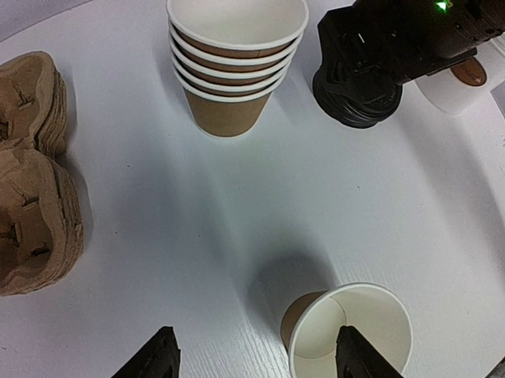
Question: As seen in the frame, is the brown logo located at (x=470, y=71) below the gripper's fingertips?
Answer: no

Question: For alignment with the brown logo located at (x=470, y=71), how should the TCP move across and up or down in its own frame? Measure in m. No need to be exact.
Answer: right by 0.25 and up by 0.11

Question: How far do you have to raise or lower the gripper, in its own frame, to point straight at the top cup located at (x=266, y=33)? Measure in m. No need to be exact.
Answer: up by 0.11

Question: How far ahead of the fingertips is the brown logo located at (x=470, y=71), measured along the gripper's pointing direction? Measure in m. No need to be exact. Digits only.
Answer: 0.23

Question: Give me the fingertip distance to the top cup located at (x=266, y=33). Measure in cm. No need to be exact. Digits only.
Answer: 16

